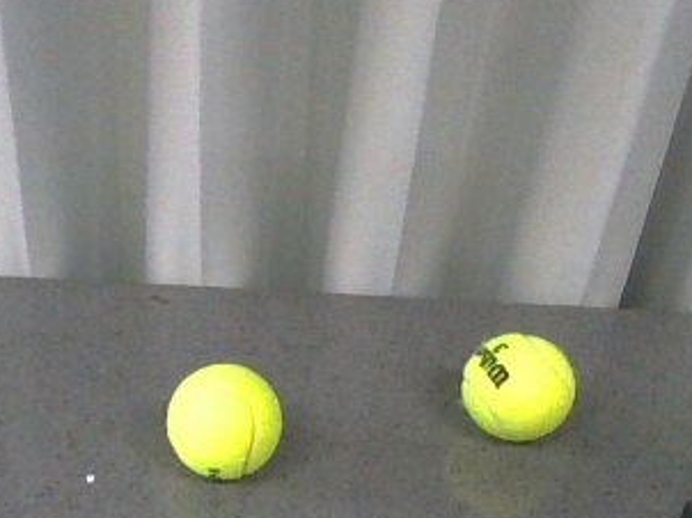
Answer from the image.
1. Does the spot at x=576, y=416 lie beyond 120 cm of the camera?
No
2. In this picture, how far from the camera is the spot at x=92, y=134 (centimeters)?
68.1
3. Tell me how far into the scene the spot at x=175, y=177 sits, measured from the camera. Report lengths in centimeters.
69.6
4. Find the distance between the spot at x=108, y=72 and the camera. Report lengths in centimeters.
66.3
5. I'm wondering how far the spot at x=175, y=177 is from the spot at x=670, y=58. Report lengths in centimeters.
36.2
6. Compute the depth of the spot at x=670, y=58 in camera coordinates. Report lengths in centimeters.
69.6
